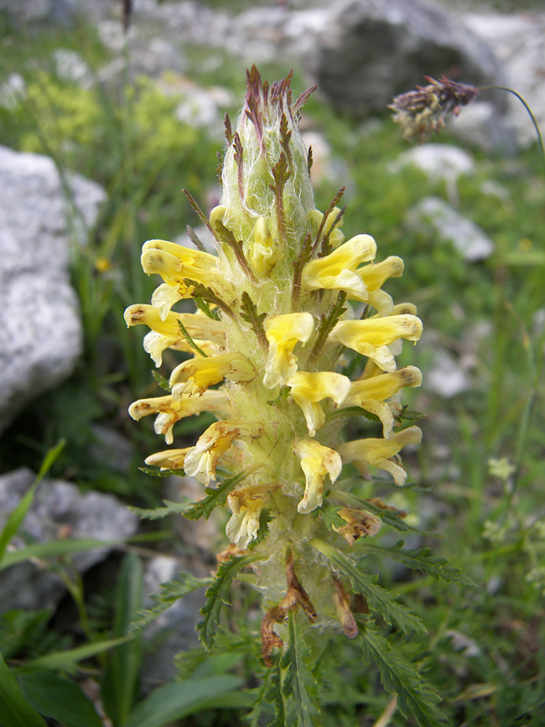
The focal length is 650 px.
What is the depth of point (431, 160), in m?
0.415
